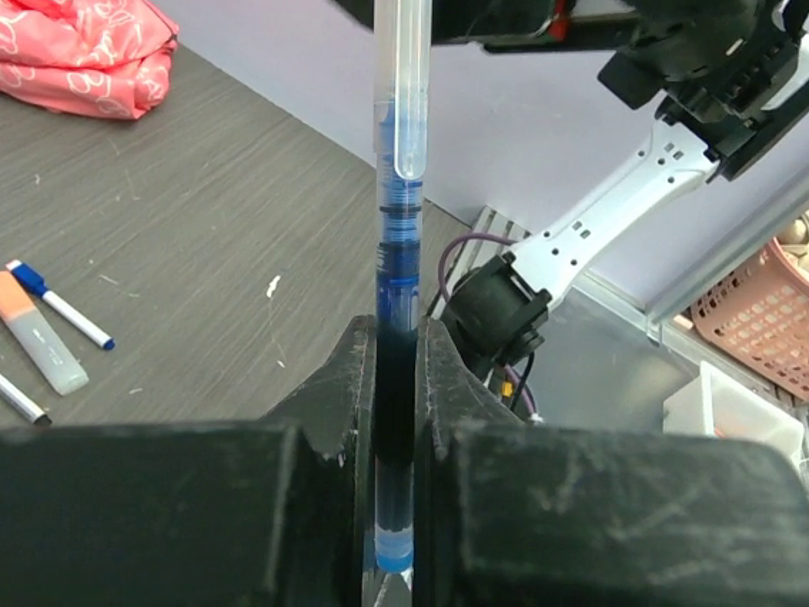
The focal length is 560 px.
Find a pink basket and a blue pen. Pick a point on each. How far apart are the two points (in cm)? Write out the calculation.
Pink basket: pixel (762, 314), depth ≈ 76.5 cm
Blue pen: pixel (30, 279), depth ≈ 45.3 cm
Difference in the image plane ≈ 80.5 cm
Depth difference = 76.5 - 45.3 = 31.2 cm
Total distance = √(difference in the image plane² + depth difference²) = √(80.5² + 31.2²) = 86.3 cm
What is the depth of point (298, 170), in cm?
70.9
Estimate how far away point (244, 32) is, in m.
0.79
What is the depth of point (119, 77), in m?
0.60
